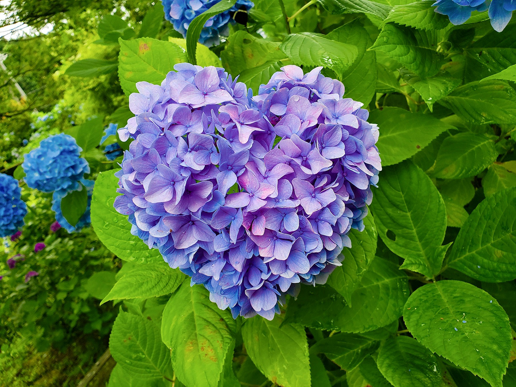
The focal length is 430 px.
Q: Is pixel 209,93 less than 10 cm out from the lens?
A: No.
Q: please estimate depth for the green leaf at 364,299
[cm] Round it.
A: 35
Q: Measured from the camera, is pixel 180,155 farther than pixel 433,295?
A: No.
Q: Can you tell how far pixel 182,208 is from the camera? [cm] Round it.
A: 27
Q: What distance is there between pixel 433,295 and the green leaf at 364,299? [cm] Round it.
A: 5
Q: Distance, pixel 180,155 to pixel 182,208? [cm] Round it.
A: 3
